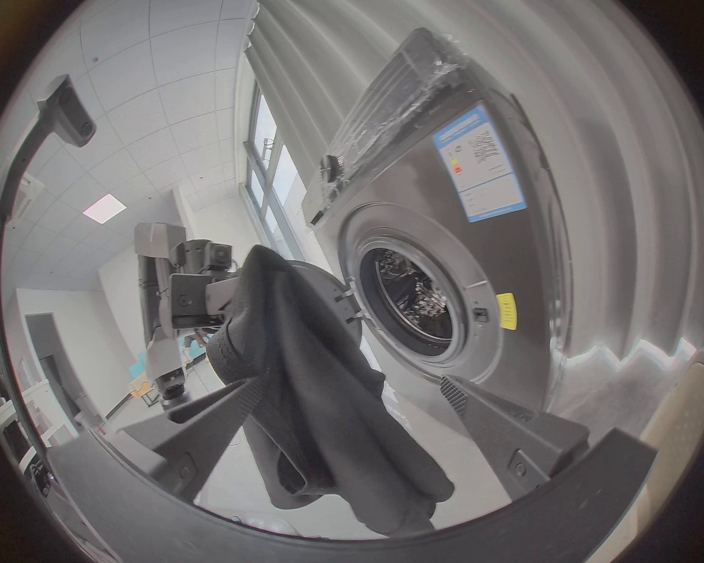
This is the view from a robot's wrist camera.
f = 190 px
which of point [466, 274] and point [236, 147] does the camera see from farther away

Point [236, 147].

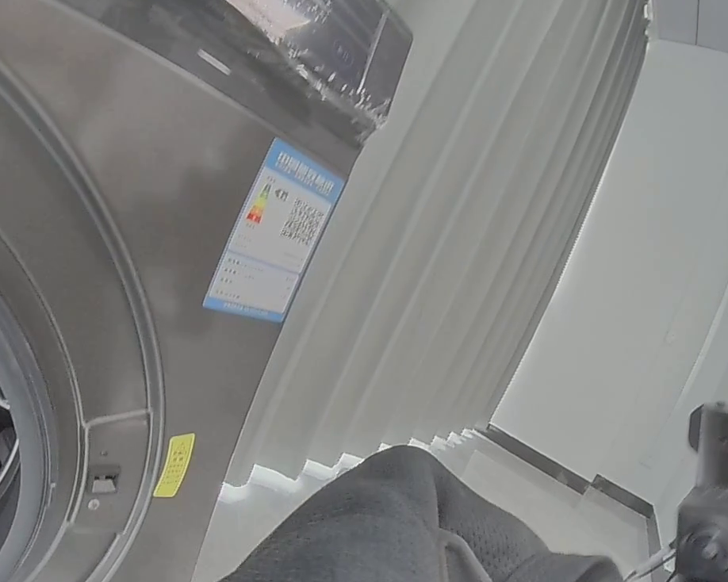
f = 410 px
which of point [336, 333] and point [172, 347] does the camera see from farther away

Point [336, 333].

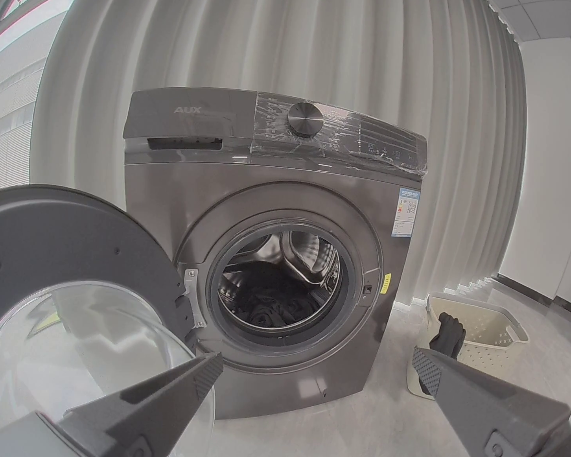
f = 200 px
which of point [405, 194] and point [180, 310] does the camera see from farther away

Point [405, 194].

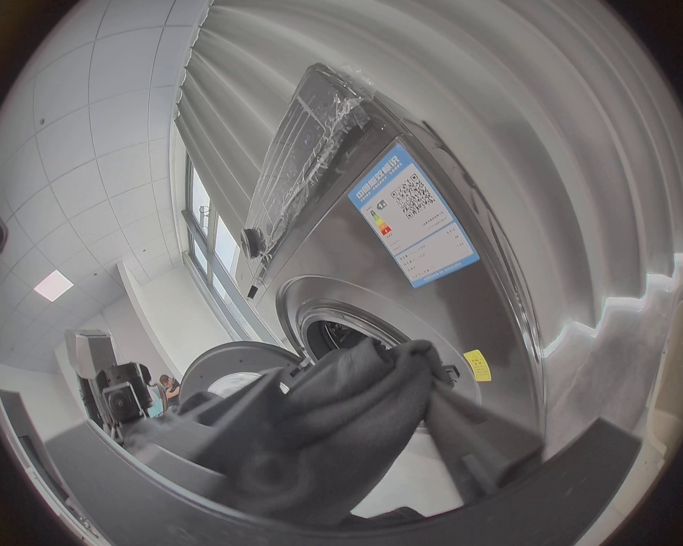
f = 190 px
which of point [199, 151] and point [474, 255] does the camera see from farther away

Point [199, 151].

